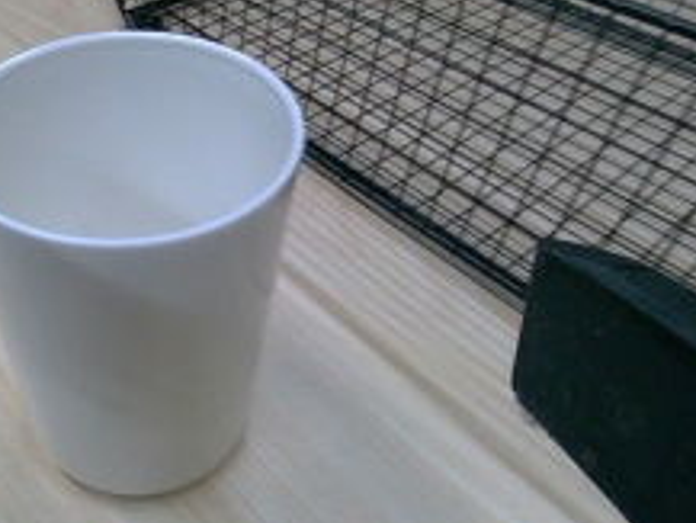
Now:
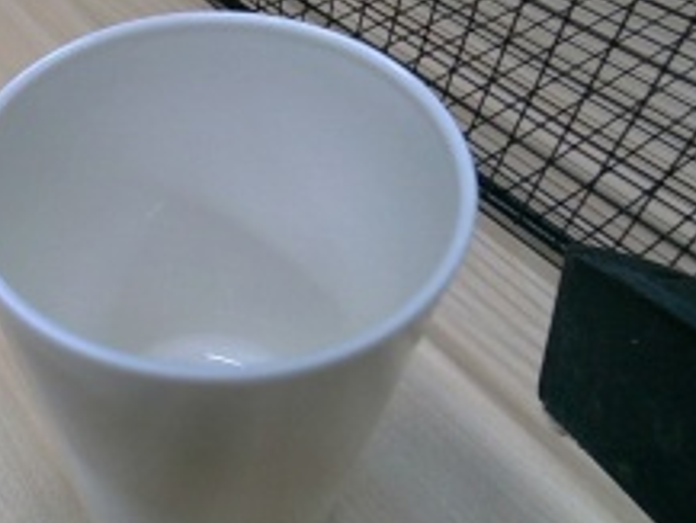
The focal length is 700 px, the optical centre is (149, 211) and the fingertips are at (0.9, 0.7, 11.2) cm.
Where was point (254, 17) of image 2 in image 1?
[163, 35]
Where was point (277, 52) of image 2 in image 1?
[180, 63]
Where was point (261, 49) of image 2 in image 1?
[168, 61]
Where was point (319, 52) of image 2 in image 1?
[212, 62]
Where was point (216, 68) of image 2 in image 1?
[135, 74]
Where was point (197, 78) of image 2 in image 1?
[121, 82]
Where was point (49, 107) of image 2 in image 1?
[8, 99]
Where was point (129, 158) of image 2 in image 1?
[71, 148]
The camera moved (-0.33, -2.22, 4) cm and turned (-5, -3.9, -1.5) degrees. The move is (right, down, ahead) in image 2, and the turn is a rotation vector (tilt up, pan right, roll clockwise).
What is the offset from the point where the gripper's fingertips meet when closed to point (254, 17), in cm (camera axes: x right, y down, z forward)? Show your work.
In image 1: (163, 35)
Lens distortion: small
Corrected for the turn = (163, 35) rotated by (5, 3.9, 1.5) degrees = (217, -31)
Shift in y = -31 - 17 = -48 px
Pixels from centre = -31 - 211 = -242 px
Depth = (focal length · move down - pixels from centre · move ahead) / shift = (700 · (-2.22) - (-242) · 4) / (-48) = (-1554 - (-968)) / (-48) = -586 / (-48) = 12.2 cm
Right of the camera = (x - centre x) · depth / focal length = (254 - 149) · 12.2 / 700 = 1.8 cm
Down from the camera = (y - centre y) · depth / focal length = (17 - 211) · 12.2 / 700 = -3.4 cm
From the fingertips = (right, down, depth) - fingertips = (1.8, -3.4, 12.2) - (0.9, 0.7, 11.2) = (0.9, -4.1, 1.0) cm
Would the fingertips close on that exact spot? no
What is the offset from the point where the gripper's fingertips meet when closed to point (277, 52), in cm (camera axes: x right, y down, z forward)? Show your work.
In image 1: (180, 63)
Lens distortion: small
Corrected for the turn = (180, 63) rotated by (5, 3.9, 1.5) degrees = (234, -2)
Shift in y = -2 - 52 = -54 px
Pixels from centre = -2 - 211 = -213 px
Depth = (focal length · move down - pixels from centre · move ahead) / shift = (700 · (-2.22) - (-213) · 4) / (-54) = (-1554 - (-852)) / (-54) = -702 / (-54) = 13.0 cm
Right of the camera = (x - centre x) · depth / focal length = (277 - 149) · 13.0 / 700 = 2.4 cm
Down from the camera = (y - centre y) · depth / focal length = (52 - 211) · 13.0 / 700 = -3.0 cm
From the fingertips = (right, down, depth) - fingertips = (2.4, -3.0, 13.0) - (0.9, 0.7, 11.2) = (1.5, -3.7, 1.8) cm
Would the fingertips close on that exact spot? no
